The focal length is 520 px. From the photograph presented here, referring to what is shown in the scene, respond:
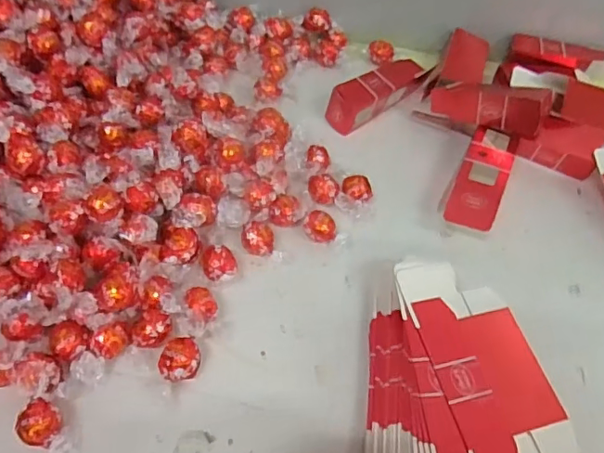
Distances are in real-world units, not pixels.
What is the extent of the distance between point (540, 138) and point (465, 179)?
0.372 feet

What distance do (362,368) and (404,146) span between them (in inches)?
10.08

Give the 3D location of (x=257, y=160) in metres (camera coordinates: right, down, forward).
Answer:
(-0.042, -0.063, 0.496)

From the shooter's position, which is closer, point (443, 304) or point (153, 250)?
point (443, 304)

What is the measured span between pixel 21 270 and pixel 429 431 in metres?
0.316

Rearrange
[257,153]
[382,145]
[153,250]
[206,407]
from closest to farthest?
[206,407] → [153,250] → [257,153] → [382,145]

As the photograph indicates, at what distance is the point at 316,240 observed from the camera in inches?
18.51

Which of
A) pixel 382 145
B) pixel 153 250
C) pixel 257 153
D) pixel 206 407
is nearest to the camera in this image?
pixel 206 407

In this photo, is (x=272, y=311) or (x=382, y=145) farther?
(x=382, y=145)

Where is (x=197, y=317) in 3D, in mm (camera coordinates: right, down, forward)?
(-82, 72, 415)

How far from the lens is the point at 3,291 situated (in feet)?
1.301

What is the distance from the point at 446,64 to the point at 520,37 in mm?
98

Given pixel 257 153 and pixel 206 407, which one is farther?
pixel 257 153

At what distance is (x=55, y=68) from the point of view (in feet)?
1.628

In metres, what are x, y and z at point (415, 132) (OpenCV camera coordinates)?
(0.125, -0.104, 0.573)

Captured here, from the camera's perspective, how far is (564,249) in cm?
49.2

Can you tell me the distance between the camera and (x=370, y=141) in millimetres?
561

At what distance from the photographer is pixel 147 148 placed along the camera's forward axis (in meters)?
0.459

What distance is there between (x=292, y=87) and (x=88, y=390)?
0.381 metres

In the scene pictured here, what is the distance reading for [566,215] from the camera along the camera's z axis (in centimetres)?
51.6

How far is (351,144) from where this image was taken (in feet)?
1.827

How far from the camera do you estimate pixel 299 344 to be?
429mm

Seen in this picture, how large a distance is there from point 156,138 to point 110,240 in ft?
0.340
